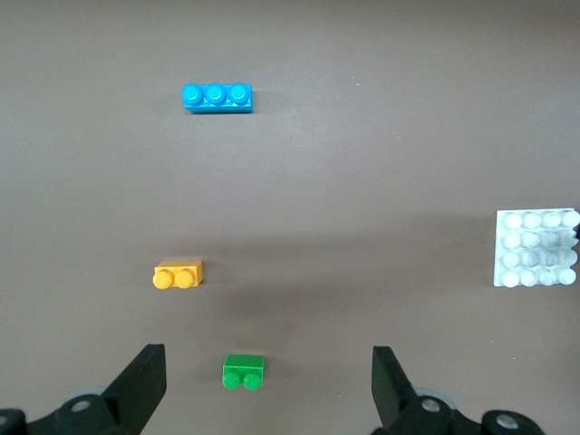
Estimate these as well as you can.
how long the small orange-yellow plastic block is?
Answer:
Approximately 69 mm.
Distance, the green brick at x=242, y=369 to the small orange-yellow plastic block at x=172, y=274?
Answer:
Approximately 186 mm.
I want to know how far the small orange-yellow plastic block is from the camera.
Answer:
Approximately 518 mm.
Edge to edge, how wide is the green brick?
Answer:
Approximately 64 mm.
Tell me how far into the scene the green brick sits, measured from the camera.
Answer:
Approximately 550 mm.
